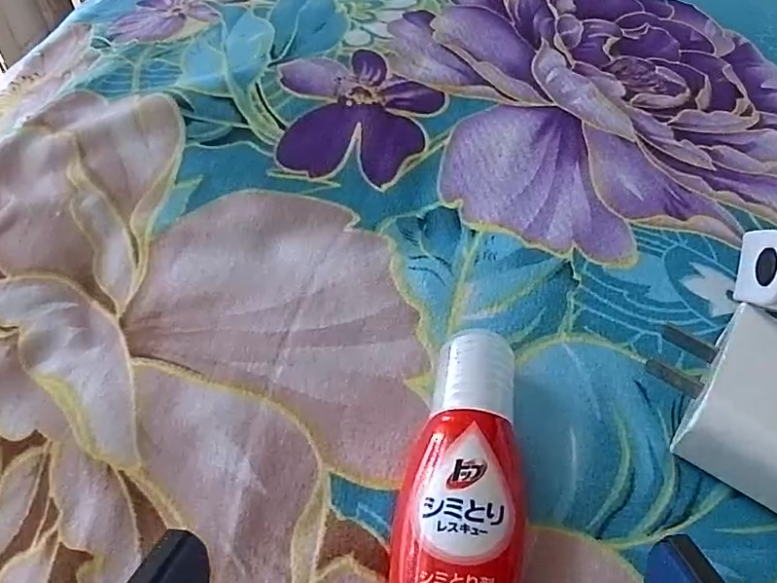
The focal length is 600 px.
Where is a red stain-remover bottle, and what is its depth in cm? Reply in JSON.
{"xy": [455, 510], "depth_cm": 11.9}
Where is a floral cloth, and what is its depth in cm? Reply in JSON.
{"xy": [236, 306], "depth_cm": 16.4}
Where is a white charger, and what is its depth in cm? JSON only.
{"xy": [771, 427], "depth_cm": 11.9}
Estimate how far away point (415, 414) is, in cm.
14.8
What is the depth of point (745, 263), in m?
0.14
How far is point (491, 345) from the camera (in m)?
0.14
